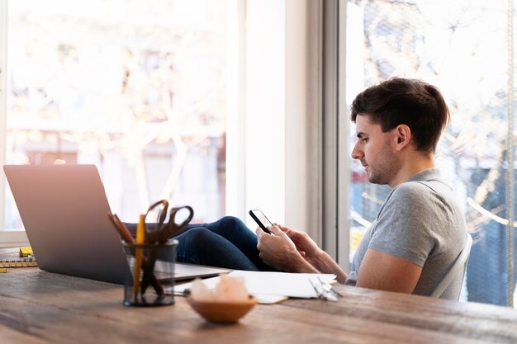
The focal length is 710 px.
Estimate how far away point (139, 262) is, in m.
1.246
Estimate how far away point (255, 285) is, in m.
1.468
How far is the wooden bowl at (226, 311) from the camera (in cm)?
107.4
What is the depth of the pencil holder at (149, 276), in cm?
125.2
